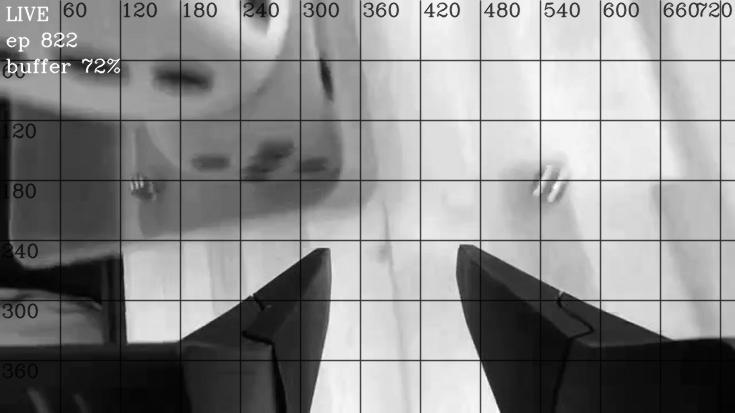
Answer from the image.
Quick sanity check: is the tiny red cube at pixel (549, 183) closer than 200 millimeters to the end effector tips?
Yes.
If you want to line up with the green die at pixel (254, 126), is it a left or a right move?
Left.
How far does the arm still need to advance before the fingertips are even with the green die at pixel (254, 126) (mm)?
Roughly 41 millimeters.
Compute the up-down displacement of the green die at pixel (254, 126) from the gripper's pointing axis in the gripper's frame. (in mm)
Up: 35 millimeters.
